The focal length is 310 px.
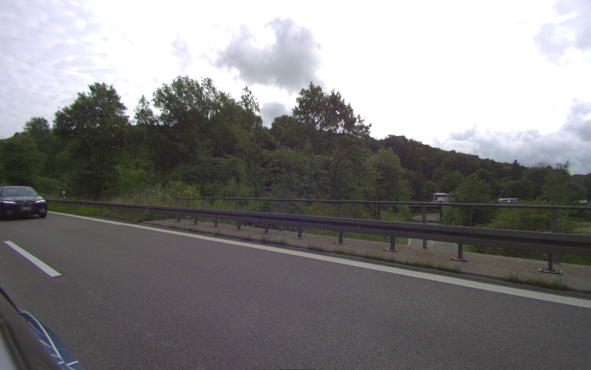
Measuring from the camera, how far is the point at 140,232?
10.8 meters

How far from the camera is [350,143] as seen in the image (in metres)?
35.4

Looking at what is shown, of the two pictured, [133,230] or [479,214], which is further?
[479,214]

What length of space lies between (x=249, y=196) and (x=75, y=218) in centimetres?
1100

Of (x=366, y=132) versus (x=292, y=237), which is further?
(x=366, y=132)

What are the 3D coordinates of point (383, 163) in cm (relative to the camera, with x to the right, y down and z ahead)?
(1563, -339, 5211)

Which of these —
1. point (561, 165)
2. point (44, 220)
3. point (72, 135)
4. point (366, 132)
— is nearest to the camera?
point (44, 220)

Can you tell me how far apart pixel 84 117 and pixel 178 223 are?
2363 centimetres

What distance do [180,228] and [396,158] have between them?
44.8 m

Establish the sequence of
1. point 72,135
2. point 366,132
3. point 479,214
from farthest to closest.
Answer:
point 479,214, point 366,132, point 72,135

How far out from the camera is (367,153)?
1386 inches

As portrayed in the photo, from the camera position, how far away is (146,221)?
13355mm

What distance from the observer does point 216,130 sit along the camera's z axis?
1439 inches

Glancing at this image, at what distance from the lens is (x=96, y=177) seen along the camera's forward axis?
2996 cm

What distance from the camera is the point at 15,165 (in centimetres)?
4579

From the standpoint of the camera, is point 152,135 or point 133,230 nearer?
point 133,230

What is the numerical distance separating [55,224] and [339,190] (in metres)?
26.8

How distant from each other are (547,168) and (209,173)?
30.5m

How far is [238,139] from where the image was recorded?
37842 millimetres

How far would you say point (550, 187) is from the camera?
26.7 meters

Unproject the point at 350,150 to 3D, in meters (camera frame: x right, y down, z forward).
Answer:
(7.35, -4.02, 38.09)

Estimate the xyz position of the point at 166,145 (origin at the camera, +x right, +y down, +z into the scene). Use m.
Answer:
(-15.62, -4.61, 38.38)

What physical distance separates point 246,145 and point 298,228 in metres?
33.7
